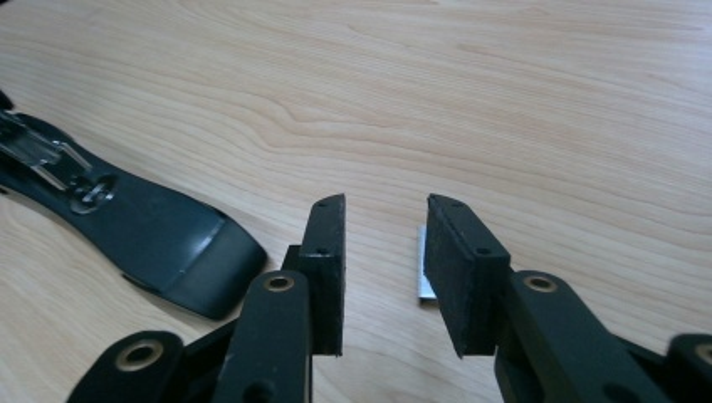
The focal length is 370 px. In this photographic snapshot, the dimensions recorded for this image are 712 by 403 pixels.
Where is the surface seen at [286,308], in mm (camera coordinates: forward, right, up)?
(63, -12, -18)

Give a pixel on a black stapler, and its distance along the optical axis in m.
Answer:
(141, 227), 0.185 m

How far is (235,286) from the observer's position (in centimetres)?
16.6

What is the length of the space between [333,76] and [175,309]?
0.588 feet

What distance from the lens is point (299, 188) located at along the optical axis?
0.204 meters

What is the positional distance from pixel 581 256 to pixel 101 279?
0.233m

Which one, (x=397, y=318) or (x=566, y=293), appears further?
(x=397, y=318)

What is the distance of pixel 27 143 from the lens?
0.630 feet

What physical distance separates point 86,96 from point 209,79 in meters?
0.104

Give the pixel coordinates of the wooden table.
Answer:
[504, 101]

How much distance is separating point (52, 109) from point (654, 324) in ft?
1.313

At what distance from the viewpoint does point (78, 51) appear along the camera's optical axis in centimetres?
33.5

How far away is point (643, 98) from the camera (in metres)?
0.209

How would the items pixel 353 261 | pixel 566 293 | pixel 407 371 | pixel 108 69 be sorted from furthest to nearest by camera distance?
pixel 108 69 > pixel 353 261 > pixel 407 371 > pixel 566 293

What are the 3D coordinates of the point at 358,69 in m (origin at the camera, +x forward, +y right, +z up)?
(0.260, 0.002, 0.094)

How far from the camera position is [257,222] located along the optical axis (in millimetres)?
195

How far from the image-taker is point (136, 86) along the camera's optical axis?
0.945 ft

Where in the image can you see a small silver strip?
[424,272]

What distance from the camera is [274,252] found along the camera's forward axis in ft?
0.600

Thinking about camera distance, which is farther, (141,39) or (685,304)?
(141,39)
